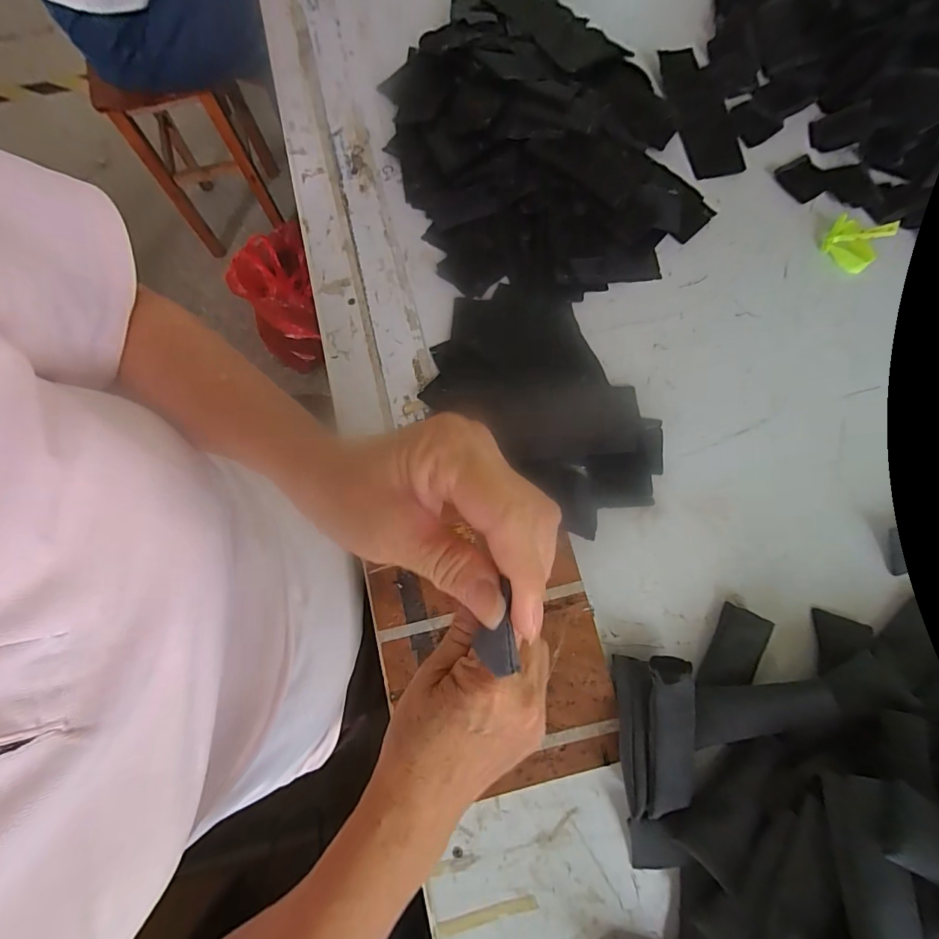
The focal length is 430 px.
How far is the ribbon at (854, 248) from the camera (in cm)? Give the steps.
Edges: (897, 221), (852, 274)
Real span ≈ 7.0 cm
Apparent span = √((897 − 852)² + (274 − 221)²) = 70 px
Depth = focal length × real span ÷ apparent span = 430 × 7.0 ÷ 70 = 43.0 cm
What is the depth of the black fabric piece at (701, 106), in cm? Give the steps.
Edges: (676, 50), (724, 176)
Real span ≈ 15.4 cm
Apparent span = √((724 − 676)² + (176 − 50)²) = 135 px
Depth = focal length × real span ÷ apparent span = 430 × 15.4 ÷ 135 = 49.1 cm
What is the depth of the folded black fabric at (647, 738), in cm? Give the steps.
Edges: (651, 658), (667, 814)
Real span ≈ 12.3 cm
Apparent span = √((667 − 651)² + (814 − 658)²) = 157 px
Depth = focal length × real span ÷ apparent span = 430 × 12.3 ÷ 157 = 33.7 cm
